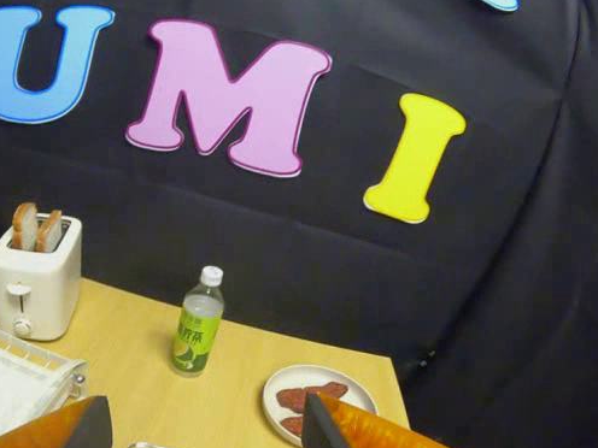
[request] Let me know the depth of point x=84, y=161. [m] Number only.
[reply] 0.701
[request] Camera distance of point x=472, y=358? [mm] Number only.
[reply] 904
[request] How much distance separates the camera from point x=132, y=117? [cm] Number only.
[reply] 68.4
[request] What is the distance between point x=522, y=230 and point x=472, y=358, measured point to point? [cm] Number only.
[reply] 38.5
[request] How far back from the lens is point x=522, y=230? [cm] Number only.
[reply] 87.3
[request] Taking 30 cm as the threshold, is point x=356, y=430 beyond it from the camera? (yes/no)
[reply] No
